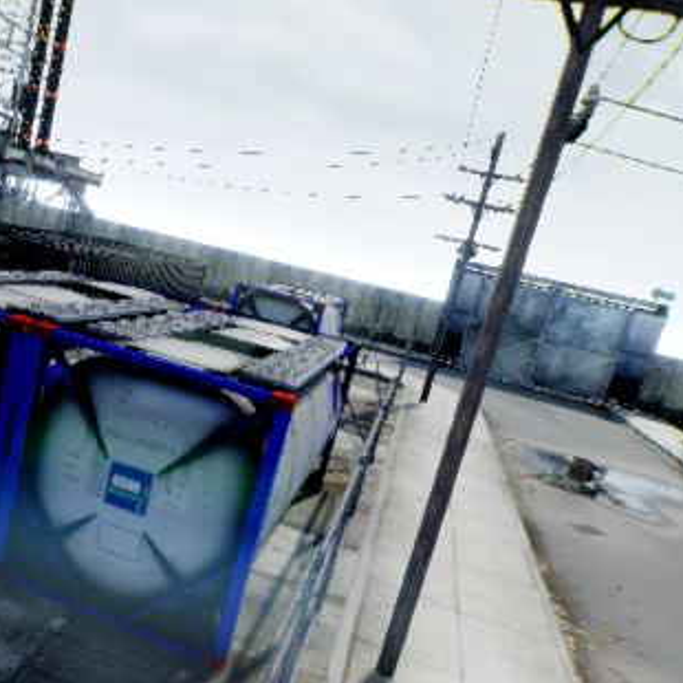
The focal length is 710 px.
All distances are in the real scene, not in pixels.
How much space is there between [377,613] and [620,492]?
14865mm

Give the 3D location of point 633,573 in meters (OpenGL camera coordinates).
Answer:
(5.59, -4.68, -15.26)

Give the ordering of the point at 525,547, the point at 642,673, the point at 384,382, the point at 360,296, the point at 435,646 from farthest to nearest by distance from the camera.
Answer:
1. the point at 360,296
2. the point at 384,382
3. the point at 525,547
4. the point at 642,673
5. the point at 435,646

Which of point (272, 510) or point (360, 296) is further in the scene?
point (360, 296)

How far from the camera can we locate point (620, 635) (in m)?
12.0

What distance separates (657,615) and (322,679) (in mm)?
7977

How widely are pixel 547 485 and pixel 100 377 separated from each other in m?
16.1

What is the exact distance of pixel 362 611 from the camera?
956 cm

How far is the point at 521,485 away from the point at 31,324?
50.7 feet

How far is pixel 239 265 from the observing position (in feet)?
153

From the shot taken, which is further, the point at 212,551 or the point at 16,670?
the point at 212,551

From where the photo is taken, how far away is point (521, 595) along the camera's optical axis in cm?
1180

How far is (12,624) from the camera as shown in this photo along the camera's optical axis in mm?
6741

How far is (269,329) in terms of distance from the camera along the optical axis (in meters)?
12.5

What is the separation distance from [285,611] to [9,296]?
5.45m

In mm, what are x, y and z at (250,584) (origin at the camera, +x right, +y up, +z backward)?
(-1261, -3289, -9273)

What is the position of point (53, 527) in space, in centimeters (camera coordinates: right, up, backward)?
(-327, -214, -747)

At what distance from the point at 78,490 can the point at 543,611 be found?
7626mm

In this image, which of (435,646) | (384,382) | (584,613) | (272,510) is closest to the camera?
(272,510)

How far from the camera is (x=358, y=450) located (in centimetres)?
1792

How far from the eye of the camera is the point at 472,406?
7.83m

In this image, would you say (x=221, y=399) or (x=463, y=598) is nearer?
(x=221, y=399)

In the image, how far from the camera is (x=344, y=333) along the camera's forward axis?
4583cm
